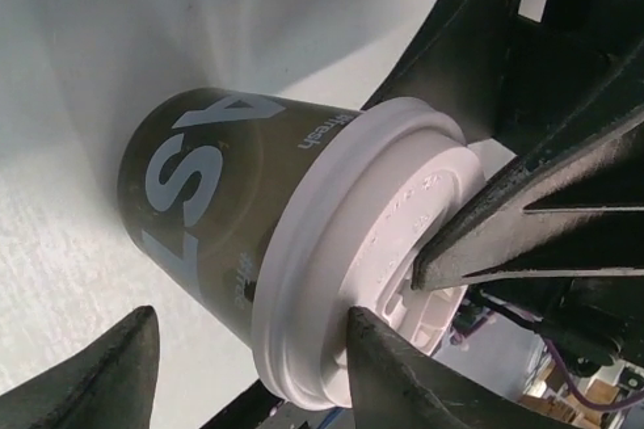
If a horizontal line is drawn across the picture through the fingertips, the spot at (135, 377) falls below it.
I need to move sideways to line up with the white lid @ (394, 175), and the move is 3.3 cm to the right.
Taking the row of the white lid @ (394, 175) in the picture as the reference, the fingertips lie below it.
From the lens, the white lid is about 12.7 cm away.
